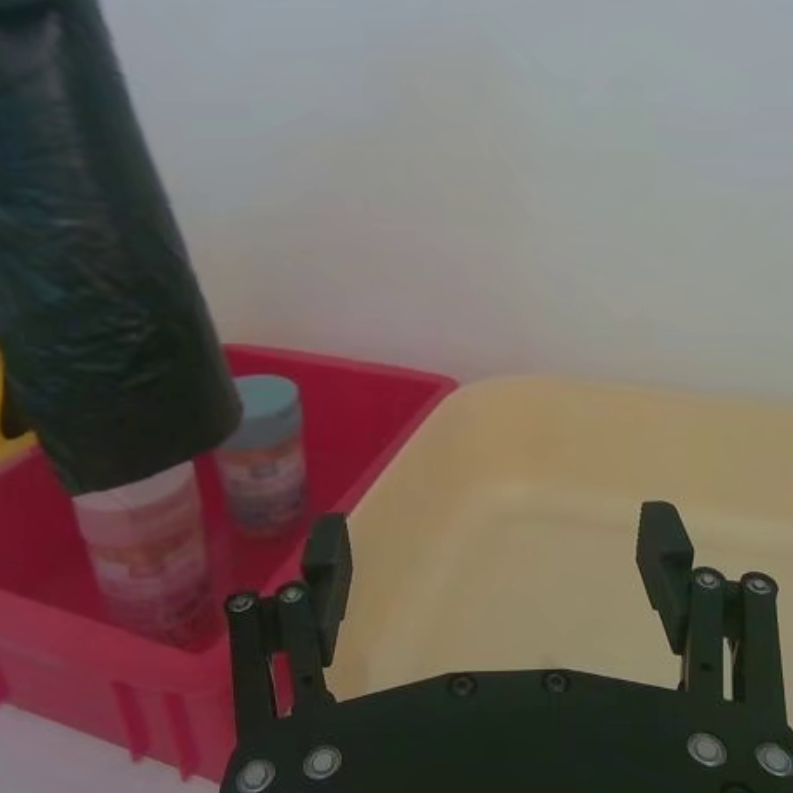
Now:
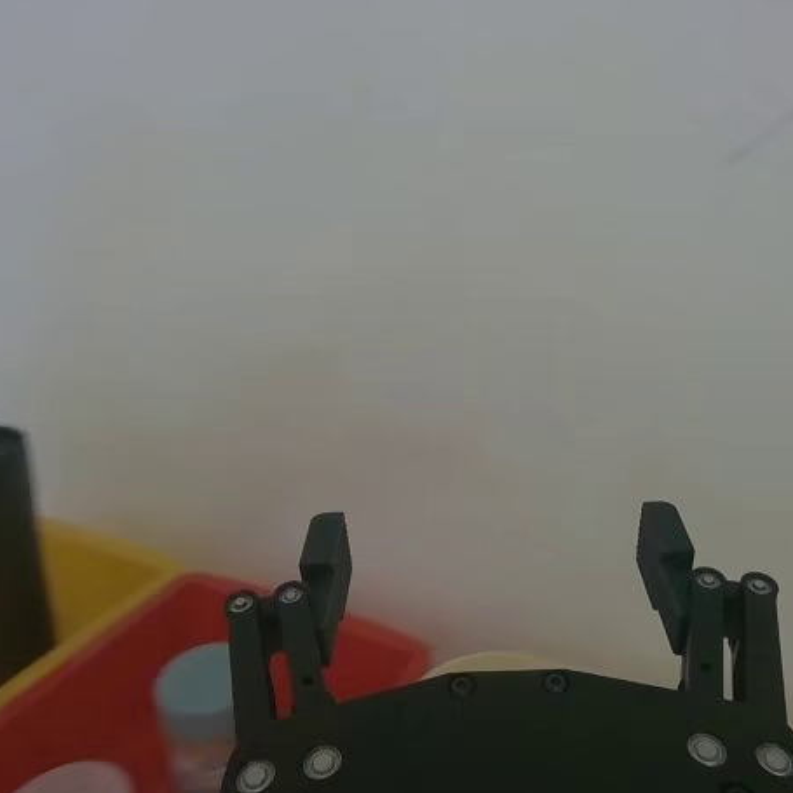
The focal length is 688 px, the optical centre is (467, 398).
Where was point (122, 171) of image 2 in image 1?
out of view
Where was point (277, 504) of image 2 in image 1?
[295, 280]
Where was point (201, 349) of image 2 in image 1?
[206, 123]
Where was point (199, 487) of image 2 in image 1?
[216, 274]
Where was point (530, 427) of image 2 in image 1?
[538, 151]
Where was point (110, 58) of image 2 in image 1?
out of view
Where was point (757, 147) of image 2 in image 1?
out of view
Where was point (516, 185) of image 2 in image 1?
out of view
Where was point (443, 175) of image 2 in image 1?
out of view
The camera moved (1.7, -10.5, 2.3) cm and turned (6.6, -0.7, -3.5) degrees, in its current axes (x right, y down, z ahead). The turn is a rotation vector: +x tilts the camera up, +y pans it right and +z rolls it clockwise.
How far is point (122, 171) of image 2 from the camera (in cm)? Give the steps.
Same point in image 1: out of view, so can't triangulate
Depth by eye ≈ 42.4 cm
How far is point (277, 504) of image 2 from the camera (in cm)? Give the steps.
Same point in image 1: (295, 280)
Lens distortion: small
With the camera's turn undone = (295, 280) rotated by (-6.6, 0.7, 3.5) degrees = (311, 351)
Shift in y = 351 - 504 = -153 px
Pixels from centre = 351 - 398 = -47 px
Depth = (focal length × move down - pixels from centre × move ahead) / shift = (688 × (-10.5) - (-47) × 2.3) / (-153) = (-7224 - (-108.1)) / (-153) = -7115.9 / (-153) = 46.5 cm
